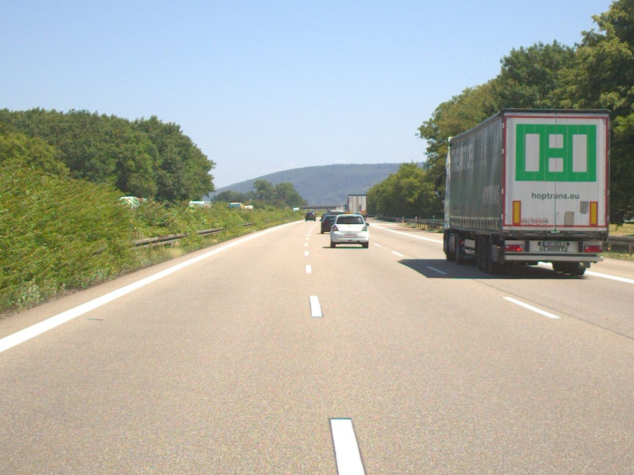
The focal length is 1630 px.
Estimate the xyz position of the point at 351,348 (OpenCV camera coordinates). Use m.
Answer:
(0.38, 1.24, 18.16)

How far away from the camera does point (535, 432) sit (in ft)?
37.4

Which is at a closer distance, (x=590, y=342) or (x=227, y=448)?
(x=227, y=448)

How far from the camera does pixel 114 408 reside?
12563 millimetres

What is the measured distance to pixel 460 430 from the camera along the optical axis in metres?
11.5

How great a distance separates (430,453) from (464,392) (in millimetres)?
3535

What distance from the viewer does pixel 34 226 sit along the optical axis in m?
24.6

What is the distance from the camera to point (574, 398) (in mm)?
13564

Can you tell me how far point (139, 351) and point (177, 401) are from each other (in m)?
4.80

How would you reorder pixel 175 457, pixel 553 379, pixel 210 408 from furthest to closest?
pixel 553 379, pixel 210 408, pixel 175 457

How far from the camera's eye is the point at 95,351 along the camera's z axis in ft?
58.0

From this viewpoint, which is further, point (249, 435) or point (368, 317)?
point (368, 317)

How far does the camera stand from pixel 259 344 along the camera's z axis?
1883 centimetres

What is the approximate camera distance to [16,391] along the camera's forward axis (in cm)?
1385

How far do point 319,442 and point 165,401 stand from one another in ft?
8.33

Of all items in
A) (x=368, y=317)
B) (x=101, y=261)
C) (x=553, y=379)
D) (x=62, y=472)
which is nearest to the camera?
(x=62, y=472)

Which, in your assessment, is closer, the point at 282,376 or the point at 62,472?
the point at 62,472

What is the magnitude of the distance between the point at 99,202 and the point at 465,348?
59.1 ft

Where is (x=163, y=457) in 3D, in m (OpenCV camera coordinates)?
(-0.96, 1.36, 10.17)

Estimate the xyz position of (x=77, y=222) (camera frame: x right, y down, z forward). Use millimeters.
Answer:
(-4360, -277, 29694)

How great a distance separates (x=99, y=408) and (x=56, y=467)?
9.76ft

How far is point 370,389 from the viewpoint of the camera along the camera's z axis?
14.2 metres

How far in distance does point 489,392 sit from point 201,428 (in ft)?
11.0
